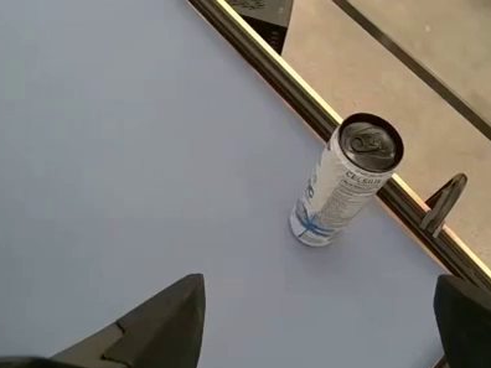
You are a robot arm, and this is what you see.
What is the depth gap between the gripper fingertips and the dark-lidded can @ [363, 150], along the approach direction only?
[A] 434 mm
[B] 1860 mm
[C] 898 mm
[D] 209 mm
[D]
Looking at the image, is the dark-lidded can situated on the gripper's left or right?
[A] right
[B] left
[A]
